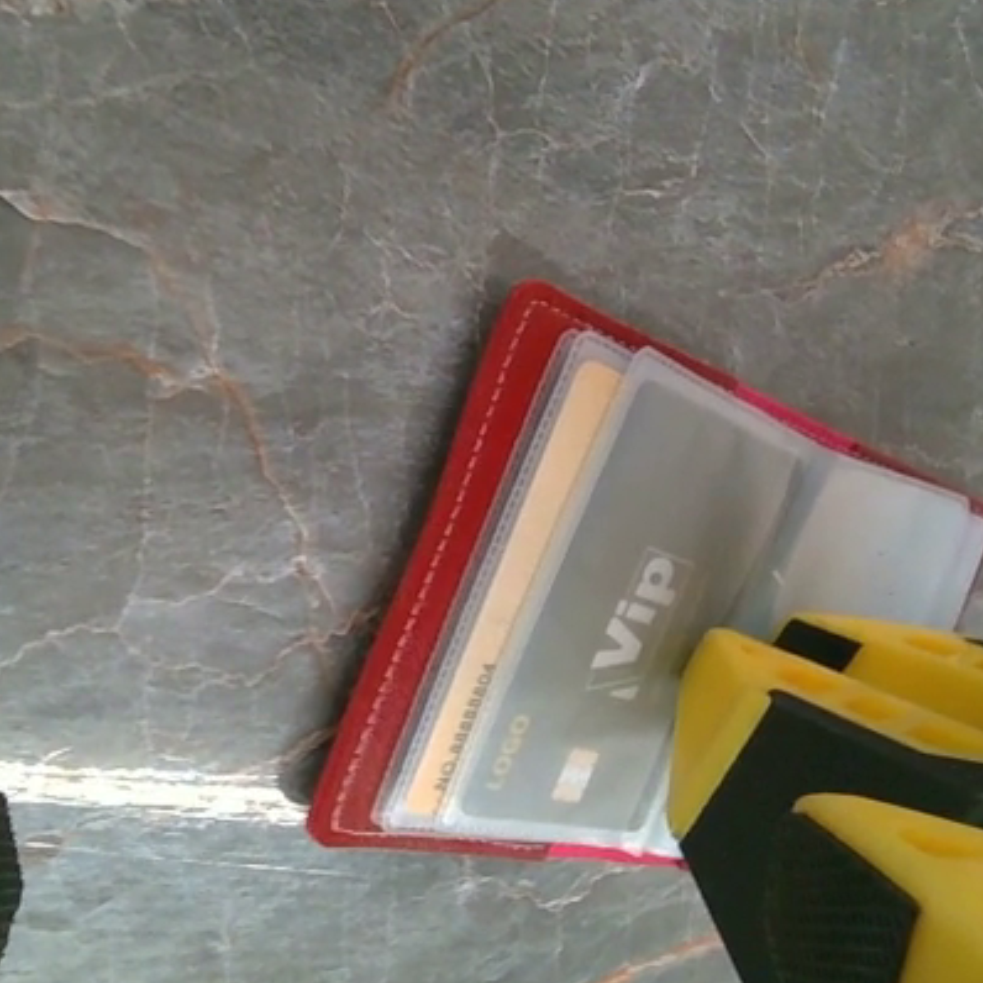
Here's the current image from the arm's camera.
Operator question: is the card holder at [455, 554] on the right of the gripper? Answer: yes
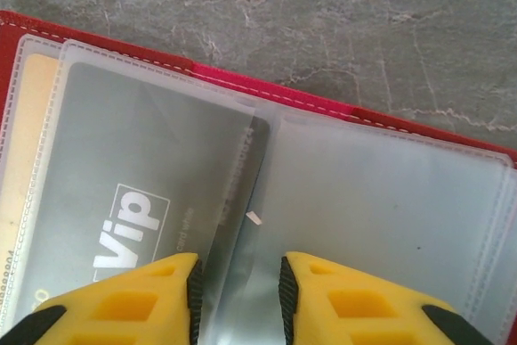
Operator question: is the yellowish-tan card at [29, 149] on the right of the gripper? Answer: no
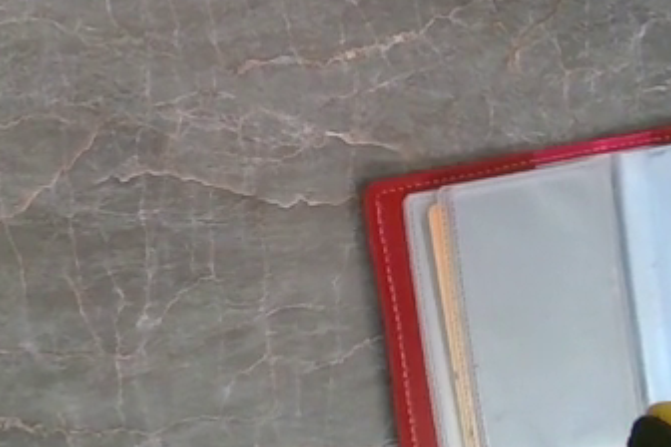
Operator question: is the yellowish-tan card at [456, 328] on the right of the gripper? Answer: yes
